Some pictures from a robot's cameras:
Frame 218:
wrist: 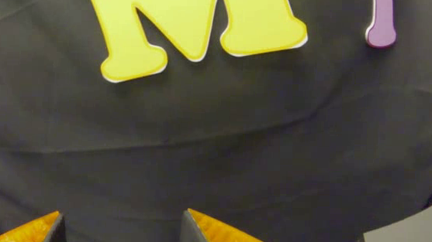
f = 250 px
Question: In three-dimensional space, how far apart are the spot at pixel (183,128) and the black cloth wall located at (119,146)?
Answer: 5.7 in

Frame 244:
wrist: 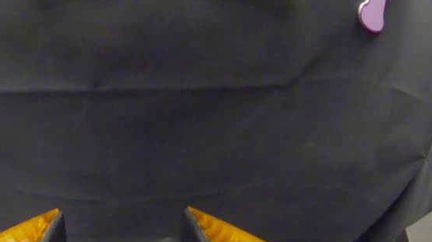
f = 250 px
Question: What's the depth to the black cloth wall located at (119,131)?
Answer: 14.2 in

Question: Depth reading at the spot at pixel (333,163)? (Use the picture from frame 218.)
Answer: 23.1 in

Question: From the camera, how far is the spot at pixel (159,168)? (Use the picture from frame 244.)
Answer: 16.7 in

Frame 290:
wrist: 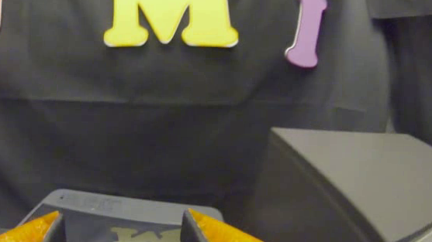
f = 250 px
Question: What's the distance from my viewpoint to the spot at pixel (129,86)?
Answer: 20.6 in

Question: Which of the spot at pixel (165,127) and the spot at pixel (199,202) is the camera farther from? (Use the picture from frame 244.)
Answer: The spot at pixel (199,202)

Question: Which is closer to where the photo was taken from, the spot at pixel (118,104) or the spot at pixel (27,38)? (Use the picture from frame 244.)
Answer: The spot at pixel (27,38)

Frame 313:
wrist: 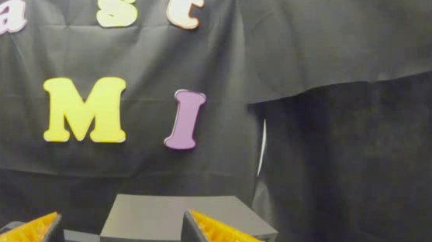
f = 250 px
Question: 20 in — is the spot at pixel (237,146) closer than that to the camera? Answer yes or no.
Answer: No

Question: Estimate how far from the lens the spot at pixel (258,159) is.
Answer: 40.5 in

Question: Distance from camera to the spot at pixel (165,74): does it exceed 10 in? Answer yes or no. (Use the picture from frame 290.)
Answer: Yes

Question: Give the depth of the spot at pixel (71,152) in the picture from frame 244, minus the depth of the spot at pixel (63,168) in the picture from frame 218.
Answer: -6.1 in

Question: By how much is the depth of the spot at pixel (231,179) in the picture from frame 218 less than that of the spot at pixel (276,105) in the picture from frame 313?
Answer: 19.5 in

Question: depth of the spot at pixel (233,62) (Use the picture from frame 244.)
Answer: 13.8 in

